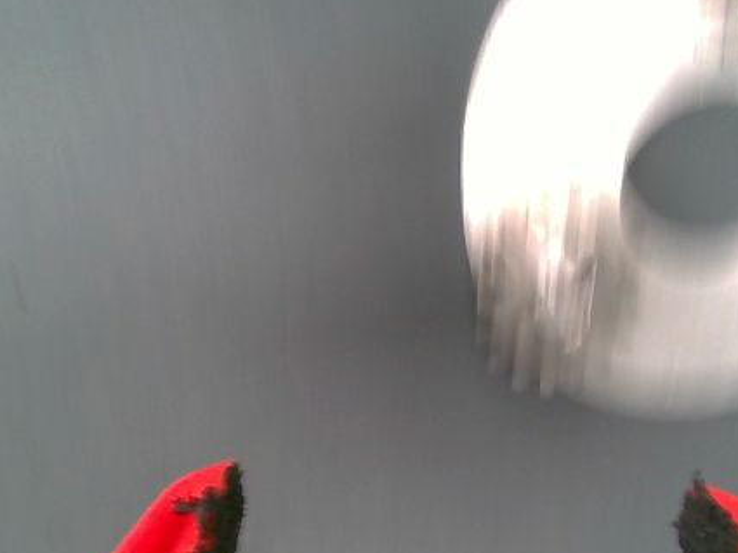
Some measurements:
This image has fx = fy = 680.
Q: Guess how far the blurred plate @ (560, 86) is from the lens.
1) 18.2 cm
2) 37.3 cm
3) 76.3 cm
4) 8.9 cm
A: 1)
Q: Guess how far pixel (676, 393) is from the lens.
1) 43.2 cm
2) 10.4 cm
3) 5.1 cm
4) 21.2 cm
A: 4)
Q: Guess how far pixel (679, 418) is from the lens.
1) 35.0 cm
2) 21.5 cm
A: 2)
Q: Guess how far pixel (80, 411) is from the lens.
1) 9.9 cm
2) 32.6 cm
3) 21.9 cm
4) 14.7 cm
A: 3)
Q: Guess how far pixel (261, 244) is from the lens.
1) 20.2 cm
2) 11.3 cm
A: 1)
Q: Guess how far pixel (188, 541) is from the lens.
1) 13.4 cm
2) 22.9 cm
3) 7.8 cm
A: 3)
